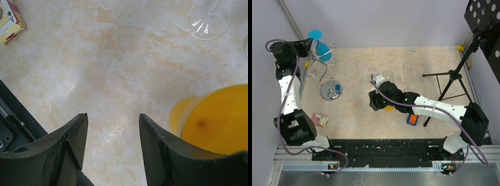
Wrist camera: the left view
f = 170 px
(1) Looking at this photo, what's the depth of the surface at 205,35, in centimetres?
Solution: Somewhere near 27.9 centimetres.
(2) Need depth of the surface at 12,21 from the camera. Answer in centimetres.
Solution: The depth is 32.6 centimetres.
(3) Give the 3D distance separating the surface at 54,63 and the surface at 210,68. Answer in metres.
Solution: 0.283 metres
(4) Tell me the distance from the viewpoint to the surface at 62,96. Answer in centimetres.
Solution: Its depth is about 32.0 centimetres.
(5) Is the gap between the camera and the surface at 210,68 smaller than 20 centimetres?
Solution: no
